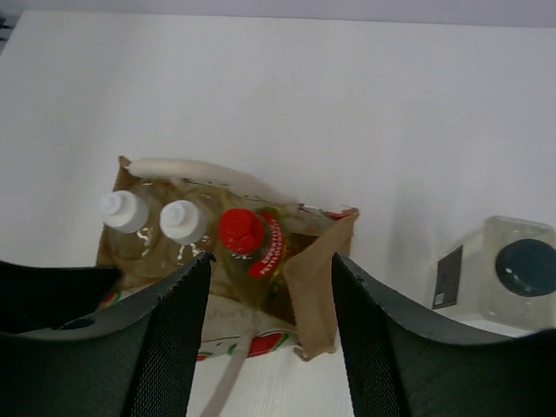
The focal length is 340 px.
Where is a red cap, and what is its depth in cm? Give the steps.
Position in the image: (241, 230)
Endpoints: (218, 231), (264, 231)
Apparent size = 264 - 218 = 46 px
Real size ≈ 3.1 cm
Depth = focal length × real size / apparent size = 340 × 3.1 / 46 = 22.9 cm
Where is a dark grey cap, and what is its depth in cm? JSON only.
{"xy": [512, 274], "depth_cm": 20.8}
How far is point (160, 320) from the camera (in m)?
0.09
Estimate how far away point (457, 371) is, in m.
0.05
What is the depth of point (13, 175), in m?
0.52
